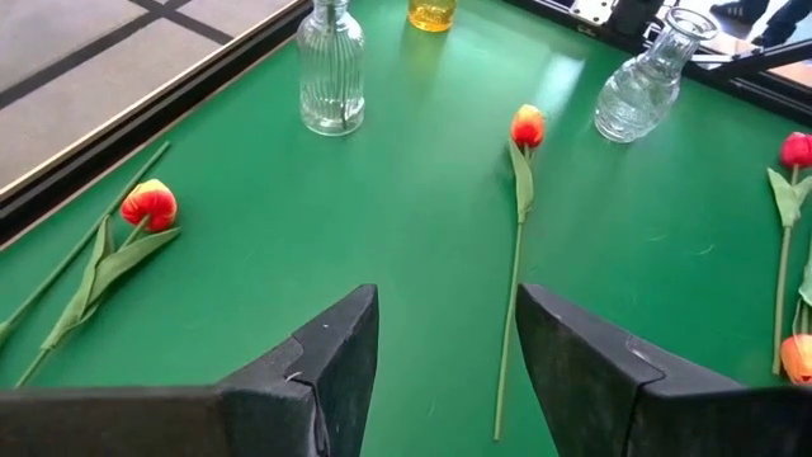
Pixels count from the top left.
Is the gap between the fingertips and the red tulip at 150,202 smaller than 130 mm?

No

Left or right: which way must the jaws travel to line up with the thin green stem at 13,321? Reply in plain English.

Aligning the TCP with the thin green stem at 13,321 requires a shift to the left.

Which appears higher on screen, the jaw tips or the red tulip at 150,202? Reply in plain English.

The red tulip at 150,202 is higher in the picture.

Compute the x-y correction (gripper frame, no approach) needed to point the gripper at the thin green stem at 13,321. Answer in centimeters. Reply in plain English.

Aligning the claw with the thin green stem at 13,321 in gripper coordinates takes 27.9 cm to the left and 9.5 cm down.

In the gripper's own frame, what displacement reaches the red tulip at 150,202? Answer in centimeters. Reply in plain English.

The fingertips will meet the red tulip at 150,202 after a gripper-frame move of 20.9 cm to the left, 2.9 cm down and 20.3 cm forward.

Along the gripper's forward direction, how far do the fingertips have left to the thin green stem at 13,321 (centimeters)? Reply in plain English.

To be level with the thin green stem at 13,321, the gripper must still advance 14.1 cm.

